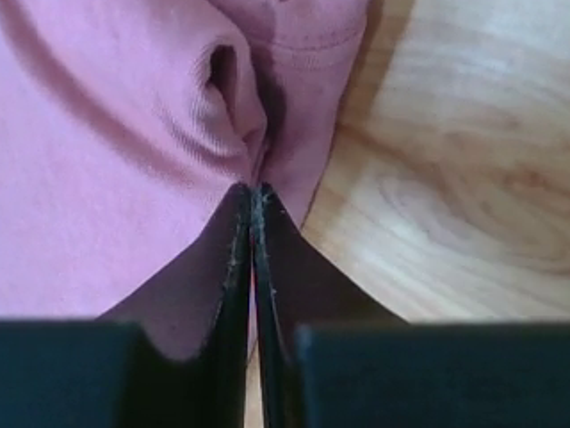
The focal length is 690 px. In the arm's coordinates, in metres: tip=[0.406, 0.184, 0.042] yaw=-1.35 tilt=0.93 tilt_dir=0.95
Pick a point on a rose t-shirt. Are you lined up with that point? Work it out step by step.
Rose t-shirt: at (52, 100)
Going straight down, the gripper lands at: (314, 183)
Error right in the image ~ -0.073 m
Error up in the image ~ 0.014 m
Image right, in the arm's axes = (cos(yaw), sin(yaw)) = (cos(-1.35), sin(-1.35)) = (0.219, -0.976)
Image up, in the arm's axes = (-sin(yaw), cos(yaw)) = (0.976, 0.219)
Move = error right * image right + error up * image up = -0.073 * (0.219, -0.976) + 0.014 * (0.976, 0.219) = (-0.002, 0.074) m
New position = tip + move = (0.406, 0.184) + (-0.002, 0.074) = (0.404, 0.258) m
Distance to move = sqrt((-0.002)**2 + 0.074**2) = 0.074 m
Lined up (within 0.02 m)? 0.074 >= 0.02, so no
